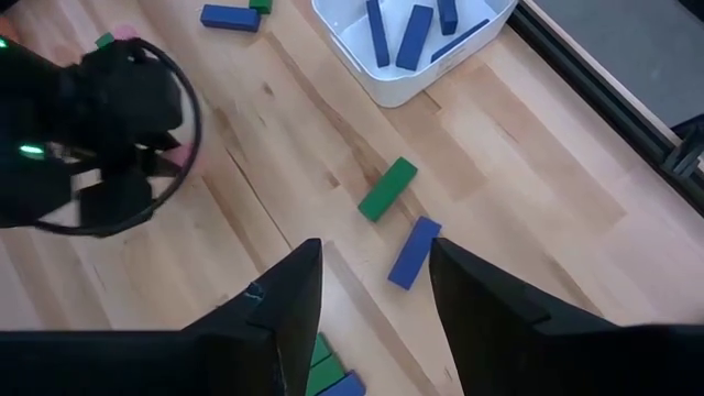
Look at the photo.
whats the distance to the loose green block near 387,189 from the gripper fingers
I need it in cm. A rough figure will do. 28
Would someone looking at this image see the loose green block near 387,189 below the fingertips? no
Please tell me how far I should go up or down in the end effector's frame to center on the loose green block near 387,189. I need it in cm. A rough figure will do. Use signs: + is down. 7
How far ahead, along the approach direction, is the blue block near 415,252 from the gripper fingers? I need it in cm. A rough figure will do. 23
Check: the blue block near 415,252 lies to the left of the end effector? no
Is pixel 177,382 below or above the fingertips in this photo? below
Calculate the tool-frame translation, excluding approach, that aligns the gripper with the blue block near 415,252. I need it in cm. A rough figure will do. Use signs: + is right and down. [6, 13]
